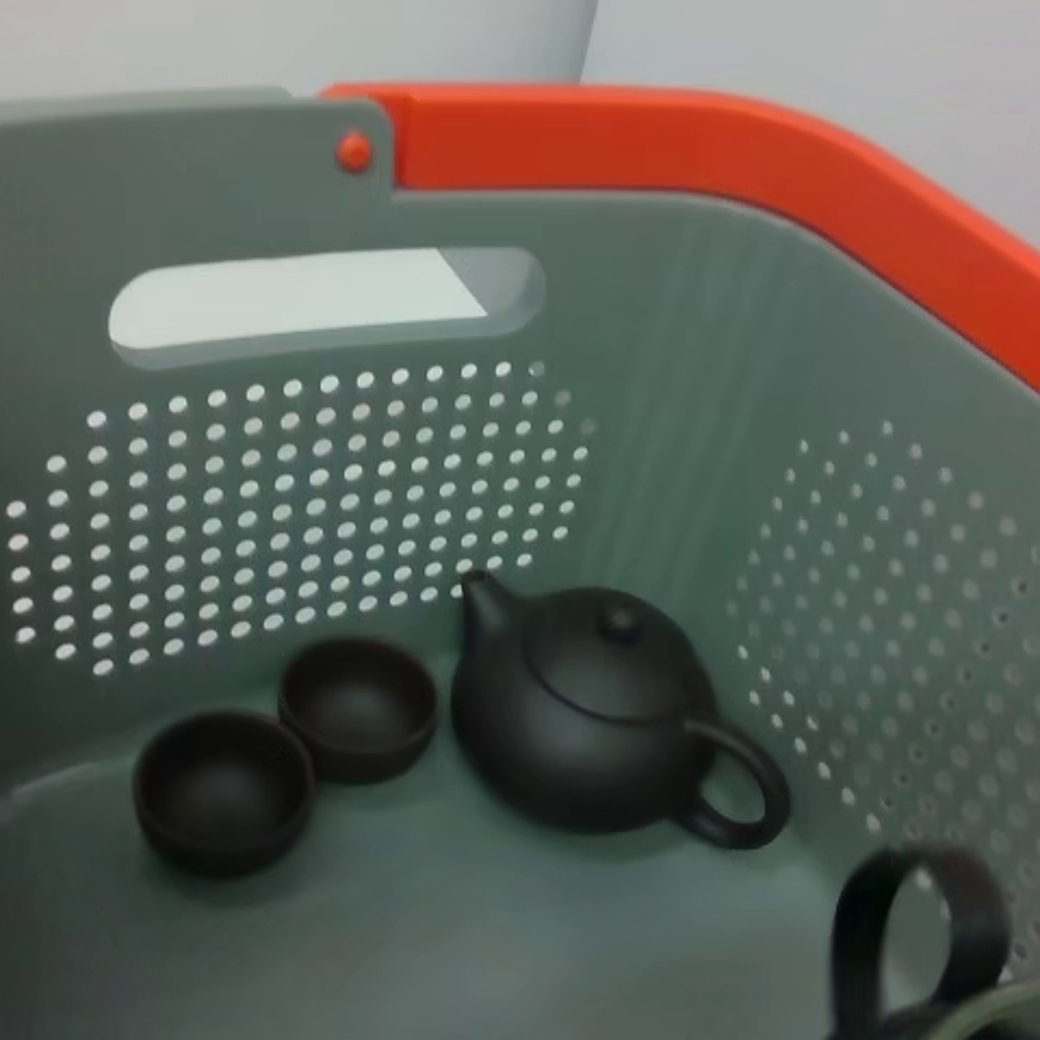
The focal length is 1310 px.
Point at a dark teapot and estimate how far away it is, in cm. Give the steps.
Position in the image: (586, 709)
Opposite edges: (611, 829), (636, 599)
Apparent size = sqrt((636 - 611)^2 + (829 - 599)^2) = 231 px
Actual size: about 7.0 cm
Depth = focal length * actual size / apparent size = 1310 * 7.0 / 231 = 39.7 cm
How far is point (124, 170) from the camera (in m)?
0.279
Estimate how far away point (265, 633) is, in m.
0.387
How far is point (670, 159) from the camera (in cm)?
33.8
